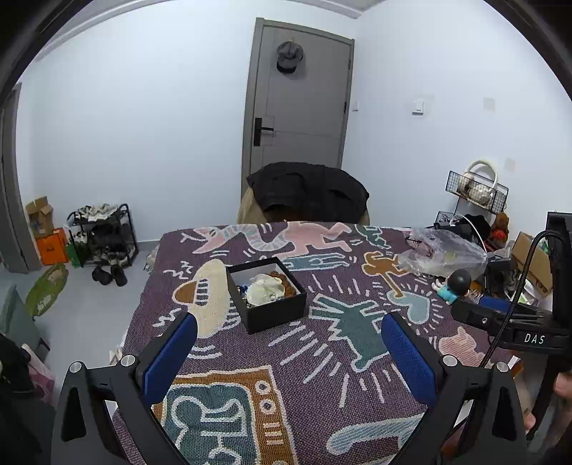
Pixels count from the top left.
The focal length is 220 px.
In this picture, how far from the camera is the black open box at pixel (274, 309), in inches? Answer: 13.0 in
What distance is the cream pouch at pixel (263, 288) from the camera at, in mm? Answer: 366 mm
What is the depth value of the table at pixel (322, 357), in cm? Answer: 30.7 cm
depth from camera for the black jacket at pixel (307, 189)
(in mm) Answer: 833 mm
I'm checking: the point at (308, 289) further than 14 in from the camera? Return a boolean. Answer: True
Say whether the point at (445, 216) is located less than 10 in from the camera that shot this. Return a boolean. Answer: False
